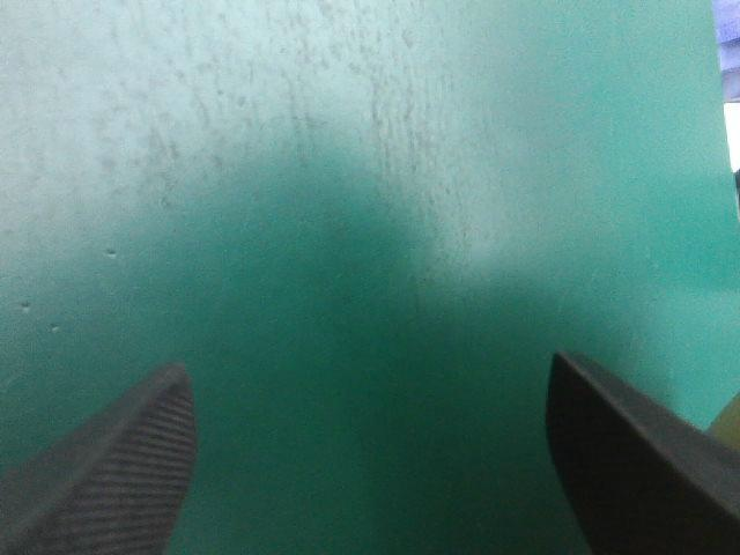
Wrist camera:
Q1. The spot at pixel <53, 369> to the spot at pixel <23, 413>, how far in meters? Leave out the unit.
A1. 0.015

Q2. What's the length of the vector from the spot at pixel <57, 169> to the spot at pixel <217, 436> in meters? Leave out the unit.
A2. 0.110

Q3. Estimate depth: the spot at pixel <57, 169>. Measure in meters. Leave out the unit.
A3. 0.189

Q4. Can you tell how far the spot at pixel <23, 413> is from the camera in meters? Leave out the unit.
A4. 0.175

